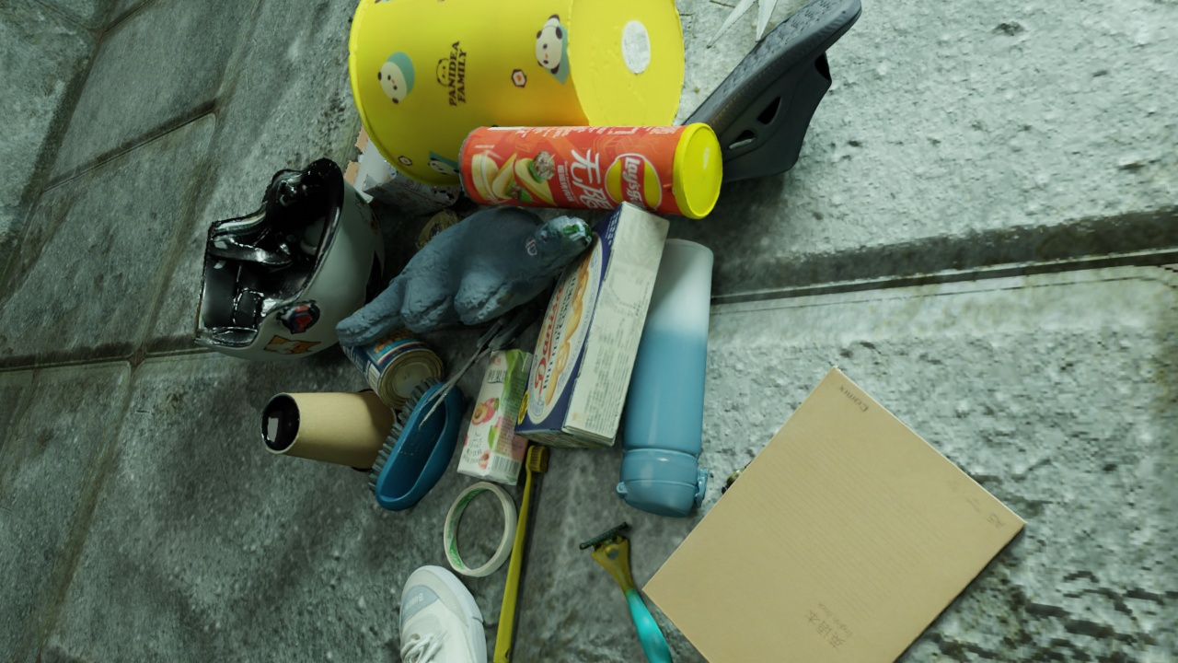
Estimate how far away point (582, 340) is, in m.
0.680
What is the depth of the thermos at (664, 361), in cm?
67.9
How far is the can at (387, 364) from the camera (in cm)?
91.7
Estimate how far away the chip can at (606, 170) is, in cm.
69.1
